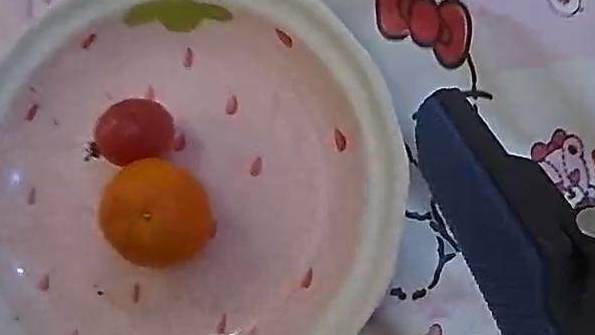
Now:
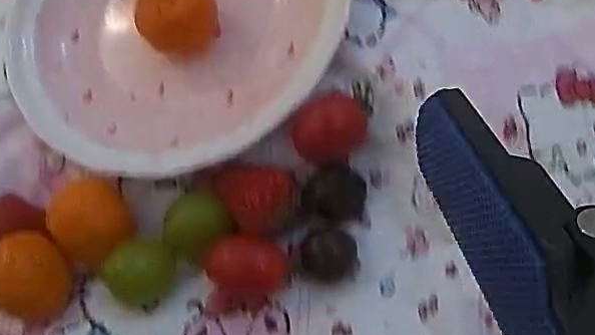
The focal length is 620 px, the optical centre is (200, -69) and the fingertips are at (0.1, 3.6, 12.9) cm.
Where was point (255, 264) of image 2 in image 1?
out of view
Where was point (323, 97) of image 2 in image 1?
out of view
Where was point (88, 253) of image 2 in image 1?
out of view
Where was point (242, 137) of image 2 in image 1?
out of view
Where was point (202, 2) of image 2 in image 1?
[191, 203]
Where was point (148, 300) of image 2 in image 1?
out of view
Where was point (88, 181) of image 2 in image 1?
out of view
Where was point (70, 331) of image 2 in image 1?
out of view
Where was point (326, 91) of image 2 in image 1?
out of view
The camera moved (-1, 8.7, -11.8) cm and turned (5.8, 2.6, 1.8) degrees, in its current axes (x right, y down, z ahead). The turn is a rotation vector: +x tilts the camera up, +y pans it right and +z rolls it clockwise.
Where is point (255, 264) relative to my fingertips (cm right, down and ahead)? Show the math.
Same point in image 1: out of view, so can't triangulate
Estimated depth: about 21.7 cm
Right of the camera: about 2.2 cm
Down from the camera: about 13.0 cm
From the fingertips = (right, down, depth) - fingertips = (2.2, 13.0, 21.7) - (0.1, 3.6, 12.9) = (2.1, 9.4, 8.8) cm
Between the fingers? no
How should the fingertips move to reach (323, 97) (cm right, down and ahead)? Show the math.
Same point in image 1: out of view, so can't triangulate
Estimated depth: about 26.0 cm
Right of the camera: about 5.3 cm
Down from the camera: about 7.2 cm
From the fingertips = (right, down, depth) - fingertips = (5.3, 7.2, 26.0) - (0.1, 3.6, 12.9) = (5.2, 3.6, 13.1) cm
Between the fingers? no
